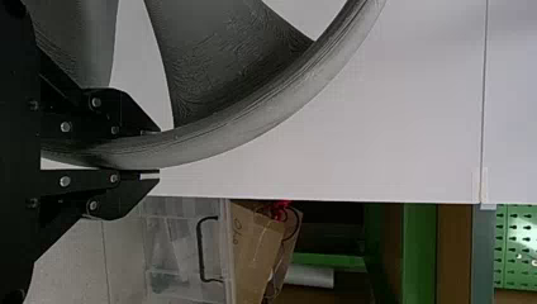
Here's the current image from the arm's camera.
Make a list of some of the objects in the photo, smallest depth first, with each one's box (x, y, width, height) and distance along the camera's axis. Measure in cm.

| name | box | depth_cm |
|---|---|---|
| brown paper bag | [231, 203, 54, 101] | 79.7 |
| clear plastic drawer box | [141, 196, 93, 108] | 82.9 |
| white paper roll | [285, 265, 49, 24] | 115.6 |

